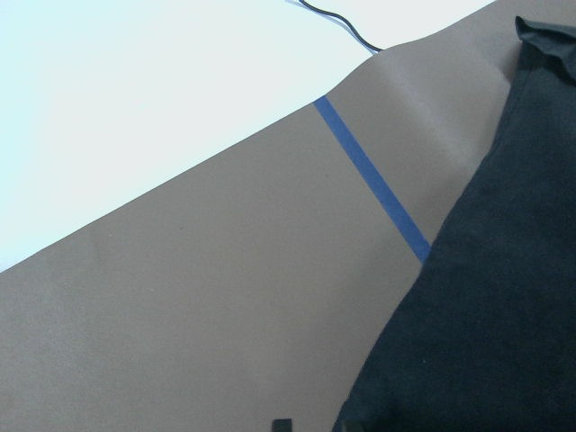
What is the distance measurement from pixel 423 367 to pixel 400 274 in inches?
2.32

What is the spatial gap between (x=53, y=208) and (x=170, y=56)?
0.223 meters

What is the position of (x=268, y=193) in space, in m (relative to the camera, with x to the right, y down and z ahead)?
(-0.013, -0.017, 0.285)

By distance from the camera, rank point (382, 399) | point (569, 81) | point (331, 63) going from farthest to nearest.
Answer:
point (331, 63), point (569, 81), point (382, 399)

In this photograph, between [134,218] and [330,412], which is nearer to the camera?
[330,412]

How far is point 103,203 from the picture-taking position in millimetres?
443

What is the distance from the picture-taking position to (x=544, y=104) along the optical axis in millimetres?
251

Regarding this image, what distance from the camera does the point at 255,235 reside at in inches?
10.86

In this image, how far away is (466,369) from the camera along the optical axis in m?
0.200

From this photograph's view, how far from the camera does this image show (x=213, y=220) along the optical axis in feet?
0.943

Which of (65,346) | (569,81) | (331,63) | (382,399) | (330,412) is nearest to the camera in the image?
(382,399)

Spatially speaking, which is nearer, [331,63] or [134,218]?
[134,218]

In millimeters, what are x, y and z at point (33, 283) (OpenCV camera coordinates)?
(-185, 48, 304)

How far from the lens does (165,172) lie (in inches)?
17.32

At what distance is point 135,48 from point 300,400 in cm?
47.7

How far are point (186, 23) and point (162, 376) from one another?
1.428 ft

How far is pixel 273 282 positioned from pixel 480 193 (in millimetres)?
132

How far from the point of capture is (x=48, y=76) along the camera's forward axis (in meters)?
0.545

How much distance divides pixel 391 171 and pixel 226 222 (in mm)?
114

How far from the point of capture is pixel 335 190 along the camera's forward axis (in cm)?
27.4

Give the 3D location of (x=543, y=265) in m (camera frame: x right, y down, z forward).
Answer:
(0.131, 0.024, 0.215)

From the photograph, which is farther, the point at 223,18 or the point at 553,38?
the point at 223,18

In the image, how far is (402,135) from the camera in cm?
27.7
